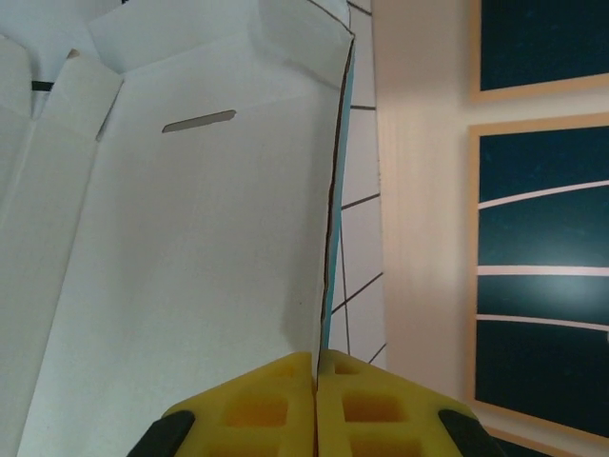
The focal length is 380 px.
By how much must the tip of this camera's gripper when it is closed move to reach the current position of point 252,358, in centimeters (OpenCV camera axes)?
(-1.8, 0.5, 2.4)

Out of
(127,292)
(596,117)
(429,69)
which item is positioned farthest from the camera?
(429,69)

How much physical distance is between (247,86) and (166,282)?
0.266 ft

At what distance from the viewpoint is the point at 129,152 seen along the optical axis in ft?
0.55

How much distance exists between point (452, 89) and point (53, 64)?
13.79 inches

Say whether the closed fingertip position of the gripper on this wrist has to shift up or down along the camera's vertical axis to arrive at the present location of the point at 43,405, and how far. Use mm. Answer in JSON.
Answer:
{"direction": "down", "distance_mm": 38}

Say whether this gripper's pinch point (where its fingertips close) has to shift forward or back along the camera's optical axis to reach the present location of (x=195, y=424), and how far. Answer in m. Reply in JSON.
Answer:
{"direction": "back", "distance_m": 0.033}

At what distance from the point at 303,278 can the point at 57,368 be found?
119mm

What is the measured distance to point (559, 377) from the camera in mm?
389

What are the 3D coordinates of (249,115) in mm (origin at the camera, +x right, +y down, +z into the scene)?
(-20, -44, 141)

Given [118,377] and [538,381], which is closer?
[118,377]

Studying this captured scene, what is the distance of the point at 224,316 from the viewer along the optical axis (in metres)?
0.12

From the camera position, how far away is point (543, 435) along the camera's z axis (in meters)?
0.41

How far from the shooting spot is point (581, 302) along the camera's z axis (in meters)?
0.36

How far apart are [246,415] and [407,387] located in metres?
0.03

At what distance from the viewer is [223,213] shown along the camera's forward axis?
13.6cm

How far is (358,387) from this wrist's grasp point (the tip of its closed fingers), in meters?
0.03

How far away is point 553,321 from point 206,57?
40.5cm

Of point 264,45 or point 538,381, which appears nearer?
point 264,45

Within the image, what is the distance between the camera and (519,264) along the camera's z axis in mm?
386

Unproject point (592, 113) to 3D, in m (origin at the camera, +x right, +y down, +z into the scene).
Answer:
(0.252, -0.104, 0.326)

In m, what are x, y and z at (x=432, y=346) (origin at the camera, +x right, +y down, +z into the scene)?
(0.158, 0.140, 0.461)

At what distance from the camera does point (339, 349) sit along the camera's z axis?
0.39m

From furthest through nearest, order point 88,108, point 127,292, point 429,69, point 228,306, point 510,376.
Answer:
point 510,376
point 429,69
point 88,108
point 127,292
point 228,306

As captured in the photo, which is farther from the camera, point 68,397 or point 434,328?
point 434,328

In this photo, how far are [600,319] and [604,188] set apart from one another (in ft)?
0.41

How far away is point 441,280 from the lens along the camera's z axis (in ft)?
1.43
